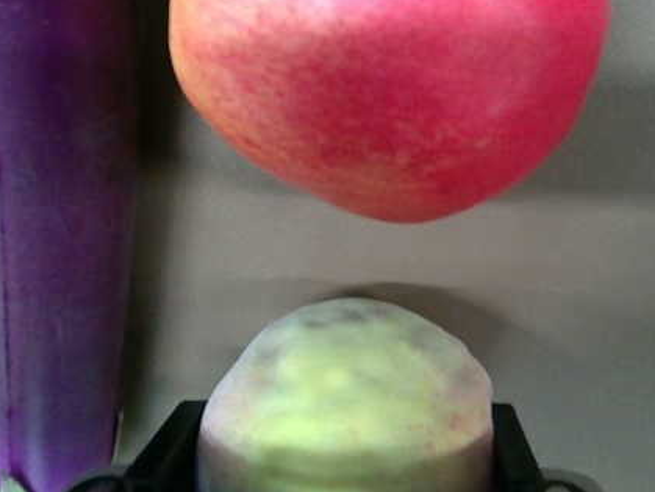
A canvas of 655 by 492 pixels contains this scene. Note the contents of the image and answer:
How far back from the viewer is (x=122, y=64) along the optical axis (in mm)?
139

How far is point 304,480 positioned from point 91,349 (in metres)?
0.079

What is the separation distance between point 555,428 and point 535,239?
6.1cm

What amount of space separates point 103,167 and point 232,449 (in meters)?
0.071

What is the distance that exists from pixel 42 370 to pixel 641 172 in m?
0.161

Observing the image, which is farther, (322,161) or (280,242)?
(280,242)

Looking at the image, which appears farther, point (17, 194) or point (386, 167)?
point (17, 194)

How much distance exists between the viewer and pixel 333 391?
0.124 m

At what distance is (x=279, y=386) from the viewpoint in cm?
12.8

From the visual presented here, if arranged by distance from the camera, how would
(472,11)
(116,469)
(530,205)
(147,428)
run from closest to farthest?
1. (472,11)
2. (116,469)
3. (530,205)
4. (147,428)

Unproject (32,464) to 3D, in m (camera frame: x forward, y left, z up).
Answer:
(0.176, 0.080, -0.059)

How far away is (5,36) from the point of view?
12.4cm

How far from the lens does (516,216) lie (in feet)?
0.511

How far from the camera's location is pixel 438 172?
0.094m

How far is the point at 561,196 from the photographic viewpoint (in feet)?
0.496

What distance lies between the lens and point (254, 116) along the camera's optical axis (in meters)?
0.093

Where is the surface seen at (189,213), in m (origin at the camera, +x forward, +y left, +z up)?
(0.177, 0.039, 0.010)
